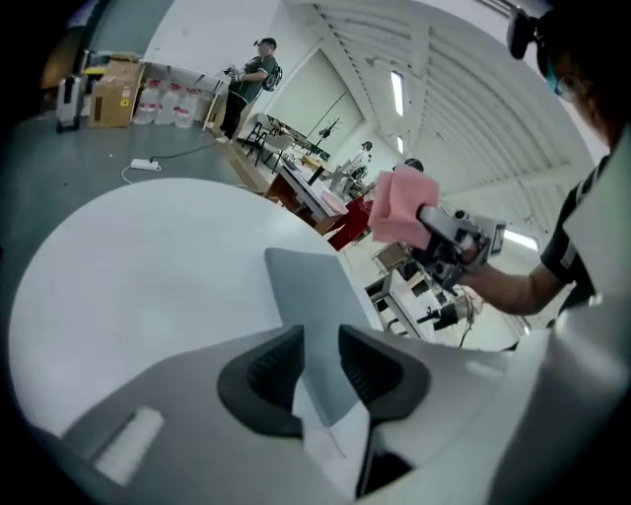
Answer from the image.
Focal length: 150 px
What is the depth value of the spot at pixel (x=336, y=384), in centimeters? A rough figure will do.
around 14 cm
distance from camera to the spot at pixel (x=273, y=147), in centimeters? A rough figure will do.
around 207 cm
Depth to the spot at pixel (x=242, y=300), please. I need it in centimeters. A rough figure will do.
around 14 cm
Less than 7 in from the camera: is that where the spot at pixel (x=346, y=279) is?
nope
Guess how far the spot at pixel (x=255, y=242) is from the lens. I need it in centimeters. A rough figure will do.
around 21 cm
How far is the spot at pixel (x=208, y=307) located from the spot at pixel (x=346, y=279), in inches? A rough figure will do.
around 10 in
